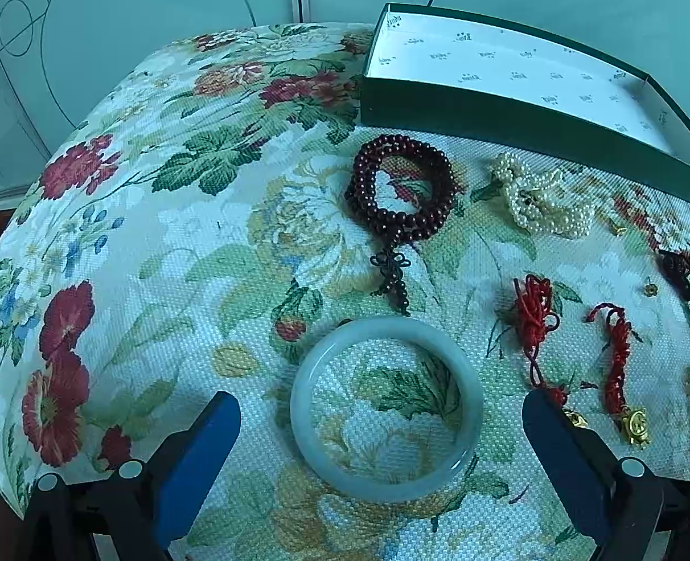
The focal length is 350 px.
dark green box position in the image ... 521,120
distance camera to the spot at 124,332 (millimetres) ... 143
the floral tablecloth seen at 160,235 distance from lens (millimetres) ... 171
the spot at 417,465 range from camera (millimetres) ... 110
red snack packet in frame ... NO
